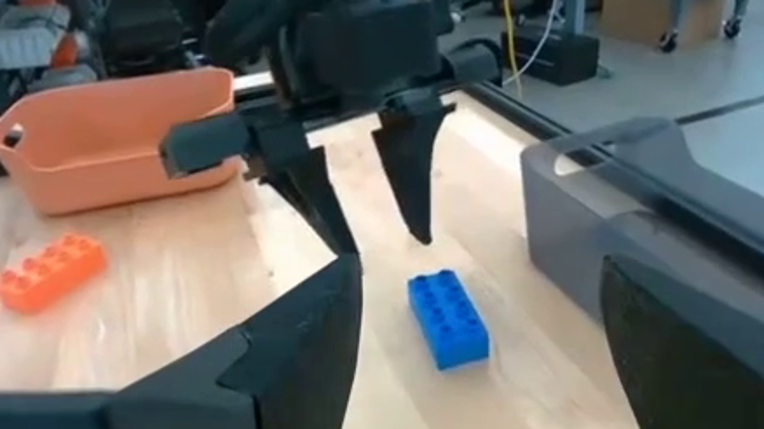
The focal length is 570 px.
**Which arrow key, right or left, moves a cursor on this image from the blue block at 447,316 toward the orange block at 70,262?**
left

**From the camera's view, to which side is the gripper displaced from the orange block at 70,262, left or right?**
right

